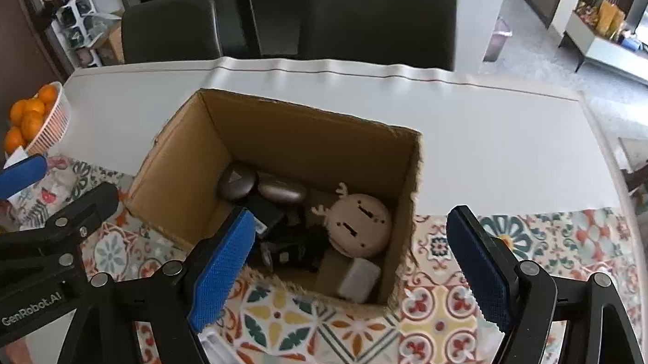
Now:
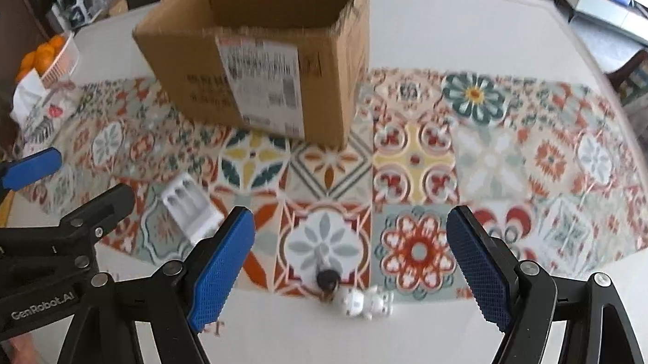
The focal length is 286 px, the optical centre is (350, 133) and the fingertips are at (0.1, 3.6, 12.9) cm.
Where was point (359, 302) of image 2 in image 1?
out of view
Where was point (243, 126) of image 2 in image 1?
[263, 283]
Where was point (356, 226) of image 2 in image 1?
out of view
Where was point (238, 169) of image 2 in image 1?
[263, 329]
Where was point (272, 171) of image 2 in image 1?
[300, 336]
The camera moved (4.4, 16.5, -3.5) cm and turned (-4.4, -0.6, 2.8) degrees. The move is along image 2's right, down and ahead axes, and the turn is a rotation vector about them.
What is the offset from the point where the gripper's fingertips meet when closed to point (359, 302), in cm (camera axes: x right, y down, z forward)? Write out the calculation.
Same point in image 1: out of view, so can't triangulate
Depth by eye: about 20.8 cm
Right of the camera: about 0.8 cm
Down from the camera: about 14.1 cm
From the fingertips = (right, down, depth) - fingertips = (0.8, 14.1, 20.8) - (0.1, 3.6, 12.9) = (0.7, 10.5, 7.9) cm
Between the fingers? no
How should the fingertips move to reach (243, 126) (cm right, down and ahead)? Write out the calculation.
Same point in image 1: (263, 283)
Lens distortion: too large to triangulate
Depth by eye: about 32.4 cm
Right of the camera: about -12.7 cm
Down from the camera: about -0.8 cm
From the fingertips = (right, down, depth) - fingertips = (-12.7, -0.8, 32.4) - (0.1, 3.6, 12.9) = (-12.8, -4.4, 19.5) cm
Between the fingers? no
